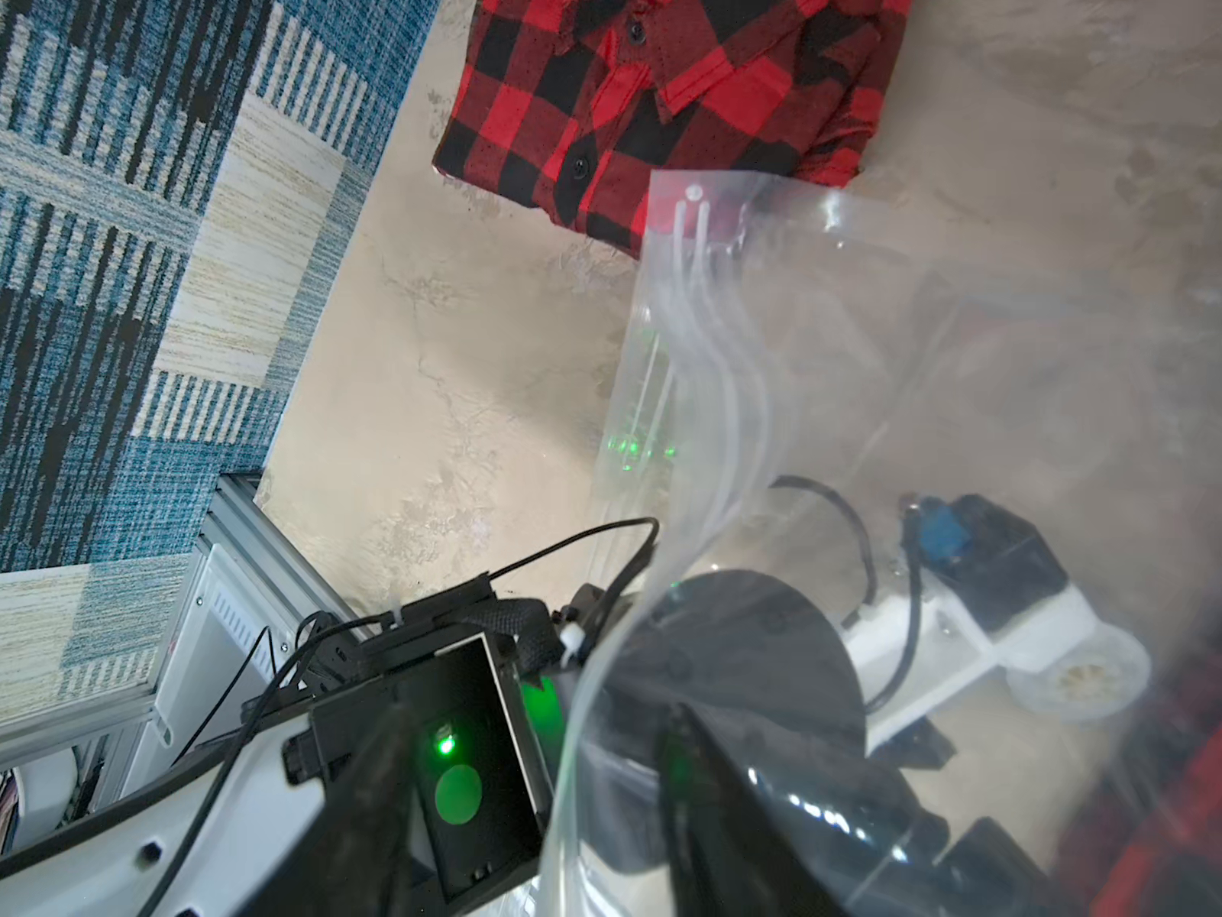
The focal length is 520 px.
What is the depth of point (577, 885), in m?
0.128
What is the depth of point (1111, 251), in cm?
26.0
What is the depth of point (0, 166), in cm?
36.3
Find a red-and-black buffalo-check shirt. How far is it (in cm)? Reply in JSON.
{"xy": [605, 90], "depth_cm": 32.6}
